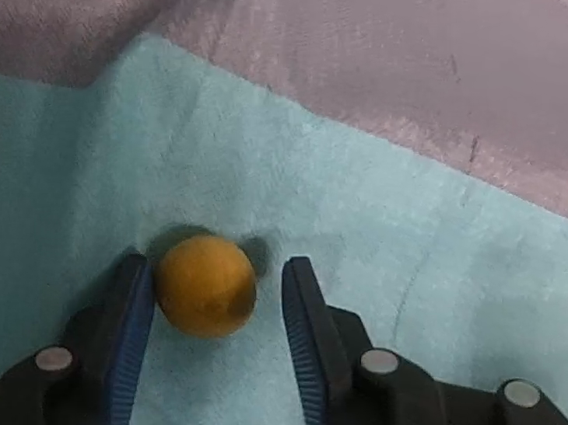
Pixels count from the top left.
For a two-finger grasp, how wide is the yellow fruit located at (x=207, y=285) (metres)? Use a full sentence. Edge to edge, the yellow fruit located at (x=207, y=285) spans 0.026 m.
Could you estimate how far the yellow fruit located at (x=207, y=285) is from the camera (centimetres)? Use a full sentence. The camera sees the yellow fruit located at (x=207, y=285) at a depth of 11.0 cm.
